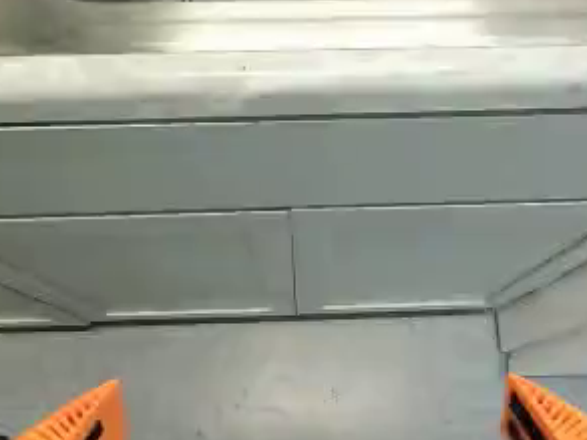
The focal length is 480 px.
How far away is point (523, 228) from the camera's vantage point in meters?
0.610

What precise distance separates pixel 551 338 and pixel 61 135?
93.0 cm

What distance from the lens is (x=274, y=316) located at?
44.93 inches

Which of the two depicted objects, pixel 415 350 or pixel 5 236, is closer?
pixel 5 236

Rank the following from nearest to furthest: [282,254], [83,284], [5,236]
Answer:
1. [5,236]
2. [282,254]
3. [83,284]

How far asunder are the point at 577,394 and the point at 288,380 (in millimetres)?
683

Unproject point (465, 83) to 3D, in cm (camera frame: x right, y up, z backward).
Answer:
(11.7, 9.2, -33.8)

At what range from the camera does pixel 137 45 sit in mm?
340

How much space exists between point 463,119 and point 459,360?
876 mm

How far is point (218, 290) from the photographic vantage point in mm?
869

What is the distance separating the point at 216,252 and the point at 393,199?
0.265m

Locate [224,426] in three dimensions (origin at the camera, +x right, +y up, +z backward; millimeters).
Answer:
(-157, -466, -1038)

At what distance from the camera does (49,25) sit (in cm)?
34.8

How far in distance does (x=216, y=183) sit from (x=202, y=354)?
0.739m

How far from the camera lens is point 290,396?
1064 millimetres

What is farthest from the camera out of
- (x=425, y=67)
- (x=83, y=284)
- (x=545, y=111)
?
(x=83, y=284)

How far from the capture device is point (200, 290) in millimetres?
866

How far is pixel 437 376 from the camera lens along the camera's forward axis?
3.552ft

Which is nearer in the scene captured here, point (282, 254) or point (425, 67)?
point (425, 67)

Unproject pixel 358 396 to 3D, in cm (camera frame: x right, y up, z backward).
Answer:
(15.0, -40.9, -106.4)

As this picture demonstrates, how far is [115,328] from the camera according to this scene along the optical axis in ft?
3.684

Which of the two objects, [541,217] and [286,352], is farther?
[286,352]
